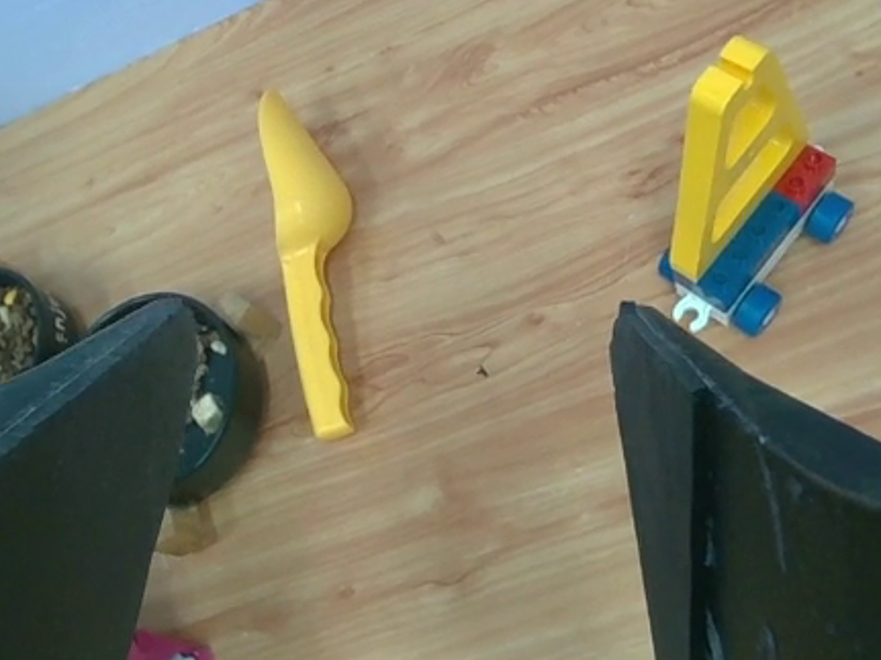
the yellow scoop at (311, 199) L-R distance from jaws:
left by 6.5 centimetres
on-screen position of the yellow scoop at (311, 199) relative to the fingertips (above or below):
above
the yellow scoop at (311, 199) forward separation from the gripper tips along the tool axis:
26.7 centimetres
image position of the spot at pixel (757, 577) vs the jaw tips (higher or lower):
lower
